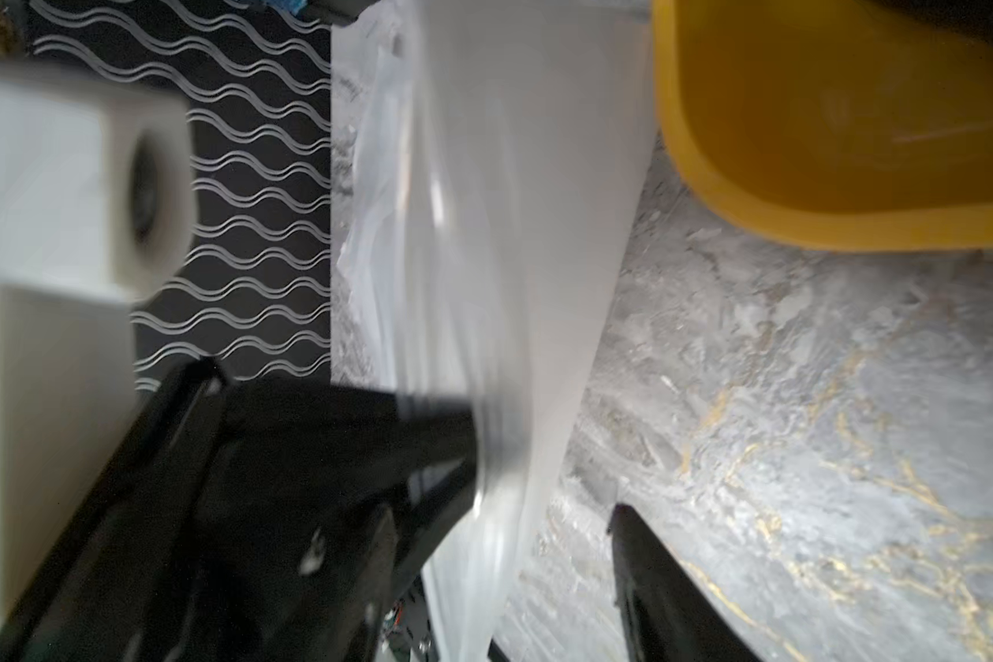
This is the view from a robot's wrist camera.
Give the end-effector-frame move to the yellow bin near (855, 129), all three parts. Right 4.9 inches, up 3.1 inches and forward 3.5 inches
